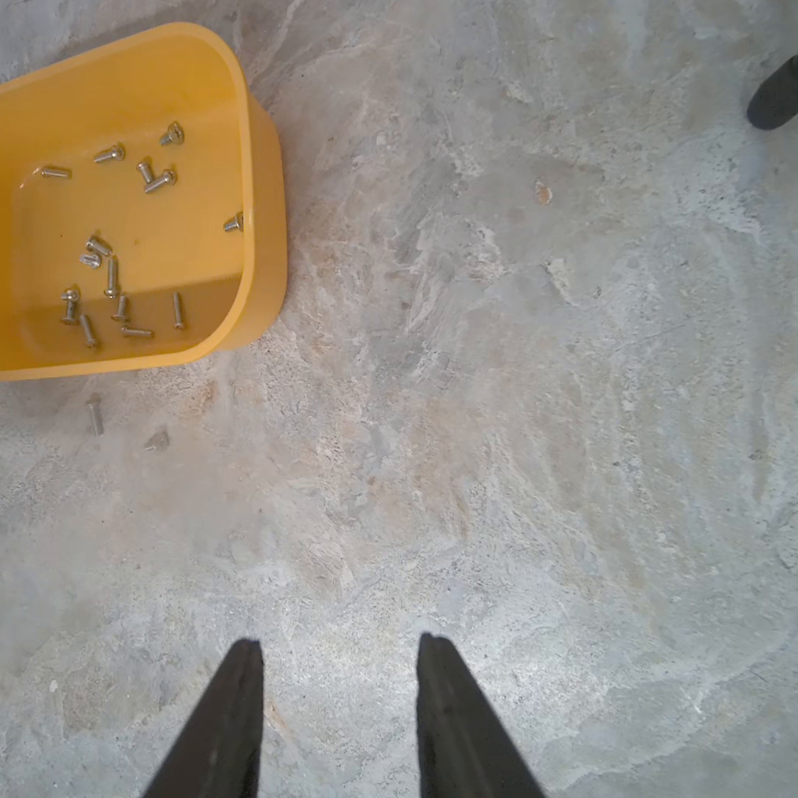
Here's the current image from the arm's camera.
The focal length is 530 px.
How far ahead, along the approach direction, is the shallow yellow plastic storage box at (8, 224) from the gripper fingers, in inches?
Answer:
13 in
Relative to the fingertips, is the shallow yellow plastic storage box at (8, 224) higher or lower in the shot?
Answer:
higher
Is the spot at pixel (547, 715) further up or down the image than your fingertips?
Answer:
down
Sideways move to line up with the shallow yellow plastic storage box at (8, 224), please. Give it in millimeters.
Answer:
left: 255 mm
